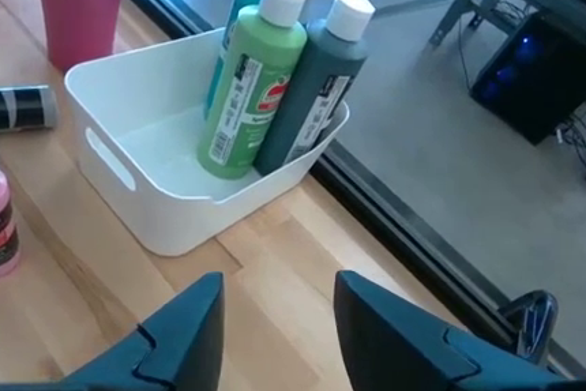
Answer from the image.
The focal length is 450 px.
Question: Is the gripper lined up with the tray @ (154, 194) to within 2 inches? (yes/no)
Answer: no

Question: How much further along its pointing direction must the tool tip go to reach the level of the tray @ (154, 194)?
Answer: Approximately 16 centimetres.

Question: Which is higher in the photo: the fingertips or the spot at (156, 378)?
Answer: The fingertips.

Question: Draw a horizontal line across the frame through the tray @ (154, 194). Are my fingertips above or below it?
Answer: Below.

